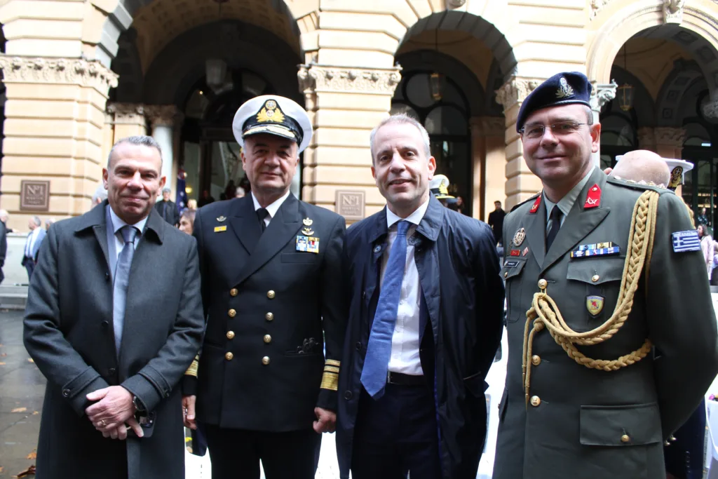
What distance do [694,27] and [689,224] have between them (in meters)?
16.2

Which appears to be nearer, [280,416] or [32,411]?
[280,416]

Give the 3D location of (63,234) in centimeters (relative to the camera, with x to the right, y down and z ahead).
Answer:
(-148, -2, 260)

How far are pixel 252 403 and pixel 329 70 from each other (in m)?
11.2

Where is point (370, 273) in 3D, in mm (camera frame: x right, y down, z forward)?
(61, 178, 2738)

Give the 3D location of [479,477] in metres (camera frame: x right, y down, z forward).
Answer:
(0.93, 1.83, 3.97)

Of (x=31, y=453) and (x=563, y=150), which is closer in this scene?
(x=563, y=150)

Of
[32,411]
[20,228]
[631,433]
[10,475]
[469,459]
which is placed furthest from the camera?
[20,228]

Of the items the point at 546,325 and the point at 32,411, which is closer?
the point at 546,325

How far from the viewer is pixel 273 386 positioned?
2713mm

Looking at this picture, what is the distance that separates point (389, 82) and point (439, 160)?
5.87m

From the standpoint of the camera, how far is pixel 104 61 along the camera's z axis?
1316 cm

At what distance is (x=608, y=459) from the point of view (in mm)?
1908

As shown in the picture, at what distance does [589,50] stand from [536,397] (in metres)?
14.4

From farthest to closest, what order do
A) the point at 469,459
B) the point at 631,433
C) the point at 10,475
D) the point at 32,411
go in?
the point at 32,411 → the point at 10,475 → the point at 469,459 → the point at 631,433

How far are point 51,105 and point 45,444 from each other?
41.4ft

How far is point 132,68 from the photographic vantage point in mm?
15906

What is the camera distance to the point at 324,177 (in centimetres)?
1309

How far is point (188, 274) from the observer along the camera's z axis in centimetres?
276

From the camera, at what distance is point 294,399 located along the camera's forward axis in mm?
2730

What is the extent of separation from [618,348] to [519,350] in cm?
41

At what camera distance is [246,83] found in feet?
58.5

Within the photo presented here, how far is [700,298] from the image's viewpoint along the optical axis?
193cm
